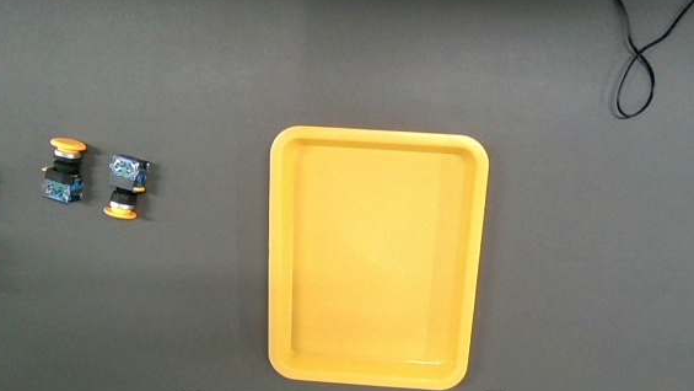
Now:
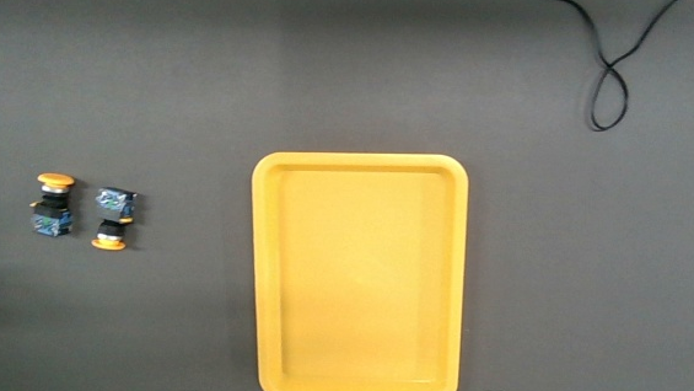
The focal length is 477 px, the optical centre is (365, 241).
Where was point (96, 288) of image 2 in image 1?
[105, 257]
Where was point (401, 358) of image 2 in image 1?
[411, 339]
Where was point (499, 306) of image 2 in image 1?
[512, 291]
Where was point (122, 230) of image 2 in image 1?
[134, 199]
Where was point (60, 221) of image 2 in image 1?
[71, 188]
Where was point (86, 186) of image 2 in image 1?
[99, 152]
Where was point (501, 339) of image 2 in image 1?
[512, 325]
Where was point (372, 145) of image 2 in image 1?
[393, 123]
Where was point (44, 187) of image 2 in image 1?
[56, 152]
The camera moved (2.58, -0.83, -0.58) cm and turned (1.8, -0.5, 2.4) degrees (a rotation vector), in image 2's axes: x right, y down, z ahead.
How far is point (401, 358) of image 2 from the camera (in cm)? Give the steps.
Match in image 1: (411, 339)
Lens distortion: small
Without the rotation = (411, 339) rotated by (-1.8, 0.5, -2.4) degrees = (420, 353)
Shift in x = 420 - 401 = 19 px
Pixels from centre = 420 - 365 = 55 px
Depth = (focal length * move right - pixels from centre * move ahead) / shift = (477 * 2.58 - 55 * (-0.58)) / 19 = (1230.66 - (-31.9)) / 19 = 1262.56 / 19 = 66.5 cm
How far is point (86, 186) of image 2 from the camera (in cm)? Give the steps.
Match in image 1: (99, 152)
Lens distortion: small
Without the rotation = (99, 152) rotated by (-1.8, 0.5, -2.4) degrees = (103, 179)
Shift in x = 103 - 86 = 17 px
Pixels from centre = 103 - 365 = -262 px
Depth = (focal length * move right - pixels from centre * move ahead) / shift = (477 * 2.58 - (-262) * (-0.58)) / 17 = (1230.66 - 151.96) / 17 = 1078.7 / 17 = 63.5 cm
